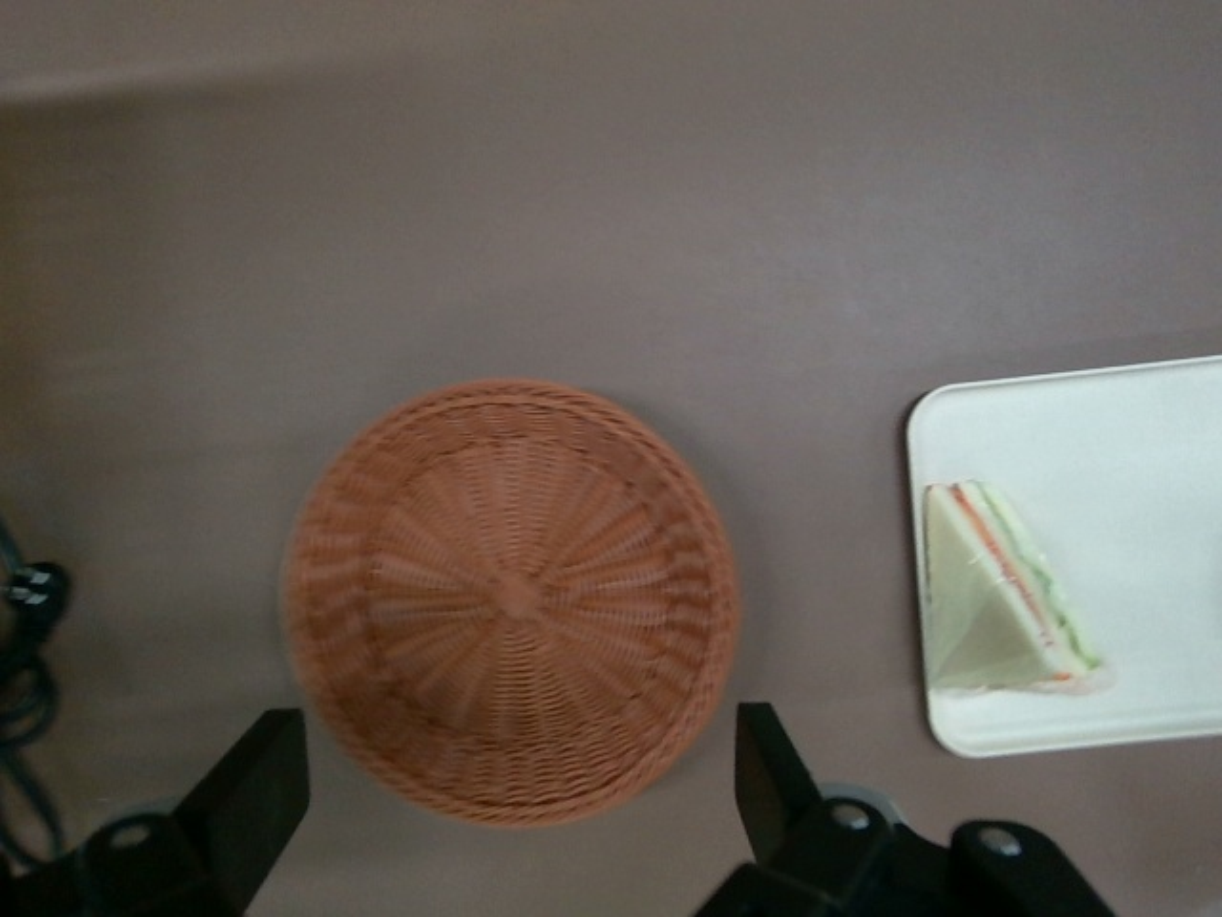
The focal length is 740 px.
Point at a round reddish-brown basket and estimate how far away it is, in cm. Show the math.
Position in the image: (505, 595)
Endpoints: (353, 444), (671, 762)
Size in pixels = sqrt((671 - 353)^2 + (762 - 444)^2) = 450 px
Actual size: about 29.1 cm
Distance = focal length * actual size / size in pixels = 740 * 29.1 / 450 = 47.9 cm
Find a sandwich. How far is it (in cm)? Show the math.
Position in the image: (993, 614)
Endpoints: (1008, 508), (1012, 691)
Size in pixels = sqrt((1012 - 1008)^2 + (691 - 508)^2) = 183 px
Actual size: about 12.5 cm
Distance = focal length * actual size / size in pixels = 740 * 12.5 / 183 = 50.5 cm
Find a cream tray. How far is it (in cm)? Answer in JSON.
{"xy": [1125, 423], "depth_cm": 51.3}
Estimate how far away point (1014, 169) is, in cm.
50.7
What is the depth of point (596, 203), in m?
0.51
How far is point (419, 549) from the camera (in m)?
0.52
